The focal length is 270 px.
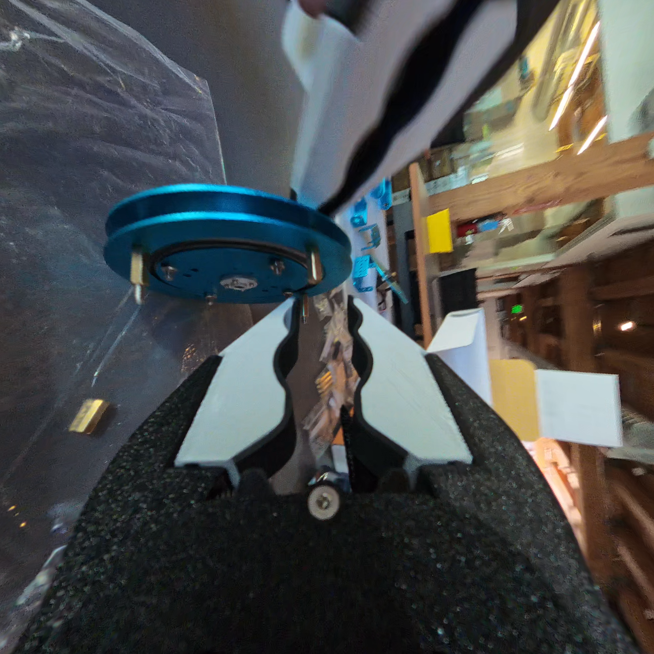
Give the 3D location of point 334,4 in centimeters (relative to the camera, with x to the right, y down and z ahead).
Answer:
(0.2, -8.5, 7.2)

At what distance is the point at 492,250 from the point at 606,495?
4.704 m

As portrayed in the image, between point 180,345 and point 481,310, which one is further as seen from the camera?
point 481,310

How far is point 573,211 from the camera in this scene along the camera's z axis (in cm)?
357.2

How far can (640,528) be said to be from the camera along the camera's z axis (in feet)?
14.439

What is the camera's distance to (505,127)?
378.8cm

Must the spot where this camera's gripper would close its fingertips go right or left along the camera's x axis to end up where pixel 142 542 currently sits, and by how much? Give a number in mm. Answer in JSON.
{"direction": "left", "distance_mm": 31}

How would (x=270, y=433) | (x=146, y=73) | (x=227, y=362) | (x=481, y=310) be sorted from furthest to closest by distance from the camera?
(x=481, y=310), (x=146, y=73), (x=227, y=362), (x=270, y=433)

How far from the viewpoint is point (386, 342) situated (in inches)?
3.90

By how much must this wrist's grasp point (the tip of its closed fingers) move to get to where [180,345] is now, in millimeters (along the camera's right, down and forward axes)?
(-95, 27, 26)

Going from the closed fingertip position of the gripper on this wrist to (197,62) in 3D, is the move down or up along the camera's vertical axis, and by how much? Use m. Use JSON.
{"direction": "up", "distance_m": 0.186}

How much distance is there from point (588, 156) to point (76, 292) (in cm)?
296.5

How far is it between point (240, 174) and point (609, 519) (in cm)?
772.2

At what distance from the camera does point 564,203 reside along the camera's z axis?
2.154m

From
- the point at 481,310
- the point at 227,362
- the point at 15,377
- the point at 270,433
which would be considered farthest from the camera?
the point at 481,310

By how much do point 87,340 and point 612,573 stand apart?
8395 mm

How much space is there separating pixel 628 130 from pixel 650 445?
3468mm

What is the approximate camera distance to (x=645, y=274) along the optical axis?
4.209m

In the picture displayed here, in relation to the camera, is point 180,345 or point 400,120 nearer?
point 400,120

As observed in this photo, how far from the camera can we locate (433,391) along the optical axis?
8.0 centimetres

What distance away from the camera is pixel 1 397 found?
4.32 inches

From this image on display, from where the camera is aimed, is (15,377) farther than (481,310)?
No

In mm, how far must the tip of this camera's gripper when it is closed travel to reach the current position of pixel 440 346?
477

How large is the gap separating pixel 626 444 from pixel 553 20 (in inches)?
212.21

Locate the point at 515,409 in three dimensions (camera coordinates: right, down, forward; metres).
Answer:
(0.784, 0.344, 1.138)

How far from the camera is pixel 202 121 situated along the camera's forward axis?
0.209 metres

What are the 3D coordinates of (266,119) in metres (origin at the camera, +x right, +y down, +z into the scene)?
(-0.062, -0.214, 0.282)
